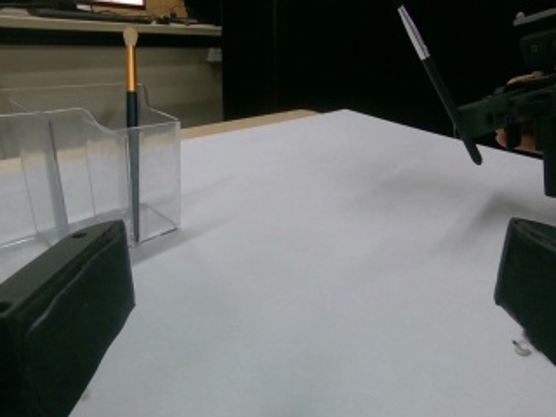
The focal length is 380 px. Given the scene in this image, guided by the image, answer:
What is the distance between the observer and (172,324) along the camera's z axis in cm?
20.8

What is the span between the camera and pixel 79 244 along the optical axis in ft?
0.247

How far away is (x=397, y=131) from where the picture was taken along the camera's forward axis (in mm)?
647

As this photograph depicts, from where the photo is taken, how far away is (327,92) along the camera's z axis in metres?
1.509

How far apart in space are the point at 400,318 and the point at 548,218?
273 mm

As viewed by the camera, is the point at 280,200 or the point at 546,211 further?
the point at 546,211

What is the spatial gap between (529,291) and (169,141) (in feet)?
0.746

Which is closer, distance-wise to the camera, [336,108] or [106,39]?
[106,39]

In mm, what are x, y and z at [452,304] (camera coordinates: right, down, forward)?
(117, 65, 252)

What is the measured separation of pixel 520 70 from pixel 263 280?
3.706 feet

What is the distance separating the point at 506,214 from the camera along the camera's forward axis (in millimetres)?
393

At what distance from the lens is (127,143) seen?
230mm

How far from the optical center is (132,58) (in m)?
0.270

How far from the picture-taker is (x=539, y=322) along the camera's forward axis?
0.074 m

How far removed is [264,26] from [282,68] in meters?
0.191

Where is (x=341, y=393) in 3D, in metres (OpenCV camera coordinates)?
(0.031, 0.089, 0.181)

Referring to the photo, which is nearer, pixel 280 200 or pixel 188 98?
pixel 280 200

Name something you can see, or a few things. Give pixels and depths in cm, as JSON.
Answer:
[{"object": "organiser", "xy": [46, 200], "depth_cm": 20.4}]
